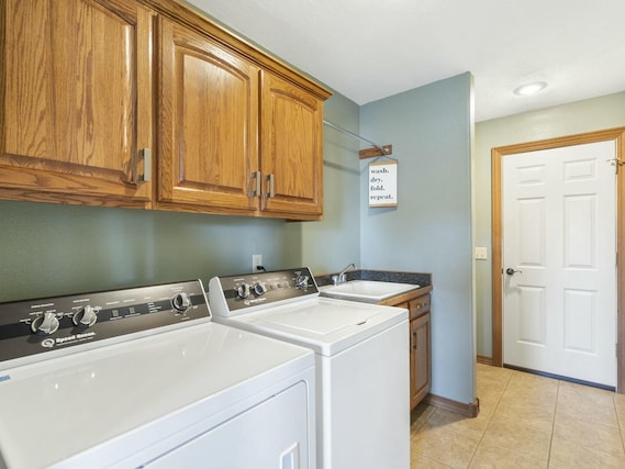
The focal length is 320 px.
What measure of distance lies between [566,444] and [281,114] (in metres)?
2.53

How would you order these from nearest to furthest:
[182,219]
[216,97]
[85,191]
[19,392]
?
[19,392]
[85,191]
[216,97]
[182,219]

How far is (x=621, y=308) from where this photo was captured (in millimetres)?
2435

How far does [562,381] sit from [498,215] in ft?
5.00

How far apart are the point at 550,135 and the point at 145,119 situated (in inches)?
125

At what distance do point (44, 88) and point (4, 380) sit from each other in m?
0.77

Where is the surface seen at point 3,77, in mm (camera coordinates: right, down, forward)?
(-784, -400, 819)

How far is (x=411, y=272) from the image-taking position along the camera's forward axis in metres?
2.46

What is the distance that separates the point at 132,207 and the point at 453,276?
6.74 ft

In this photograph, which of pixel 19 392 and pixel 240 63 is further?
pixel 240 63

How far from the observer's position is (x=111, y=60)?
102cm

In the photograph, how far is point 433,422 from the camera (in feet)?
7.01

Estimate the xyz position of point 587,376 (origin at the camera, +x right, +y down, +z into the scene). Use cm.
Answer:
(231, 119, 260)

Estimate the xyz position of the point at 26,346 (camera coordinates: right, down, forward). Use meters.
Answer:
(-0.80, 0.31, 0.90)

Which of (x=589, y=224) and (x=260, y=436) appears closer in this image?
(x=260, y=436)

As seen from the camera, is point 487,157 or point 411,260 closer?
point 411,260

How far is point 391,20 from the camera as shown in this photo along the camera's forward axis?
5.52 feet

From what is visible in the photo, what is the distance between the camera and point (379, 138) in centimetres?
264

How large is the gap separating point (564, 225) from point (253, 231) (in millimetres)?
2663

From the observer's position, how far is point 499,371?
9.43 feet

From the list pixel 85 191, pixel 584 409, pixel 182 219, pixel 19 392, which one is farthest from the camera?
pixel 584 409

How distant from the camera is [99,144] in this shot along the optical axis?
3.24ft

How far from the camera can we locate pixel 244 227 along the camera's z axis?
1.80 meters
